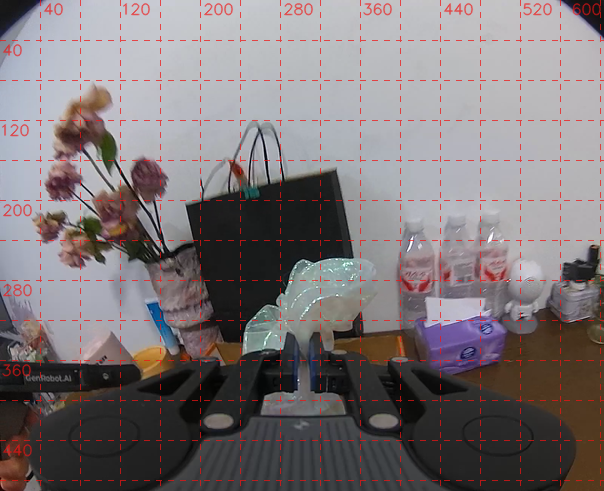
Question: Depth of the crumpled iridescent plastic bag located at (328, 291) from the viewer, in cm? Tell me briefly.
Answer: Roughly 15.1 cm.

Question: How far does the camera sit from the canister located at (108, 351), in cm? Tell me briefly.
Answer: Around 18.8 cm.

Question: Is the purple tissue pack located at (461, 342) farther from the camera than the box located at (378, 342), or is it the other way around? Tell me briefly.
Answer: Farther: the box

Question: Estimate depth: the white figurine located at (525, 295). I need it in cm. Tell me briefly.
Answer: Looks like 39.1 cm.

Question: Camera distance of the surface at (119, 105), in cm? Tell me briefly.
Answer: Somewhere near 50.2 cm.

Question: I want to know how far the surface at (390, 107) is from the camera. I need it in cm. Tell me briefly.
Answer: Around 40.2 cm.

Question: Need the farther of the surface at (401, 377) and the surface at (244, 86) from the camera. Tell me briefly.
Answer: The surface at (244, 86), by depth.

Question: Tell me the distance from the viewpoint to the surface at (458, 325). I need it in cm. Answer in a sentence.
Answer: I'd say 38.8 cm.

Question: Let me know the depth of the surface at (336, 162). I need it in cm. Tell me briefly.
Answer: Depth: 46.4 cm.

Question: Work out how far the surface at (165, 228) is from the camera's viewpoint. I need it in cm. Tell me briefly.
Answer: Maybe 60.2 cm.

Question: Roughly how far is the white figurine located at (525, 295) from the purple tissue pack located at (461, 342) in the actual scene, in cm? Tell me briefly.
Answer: About 18.5 cm, straight-line.

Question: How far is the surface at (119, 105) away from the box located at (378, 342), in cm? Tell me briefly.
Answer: Around 78.8 cm.

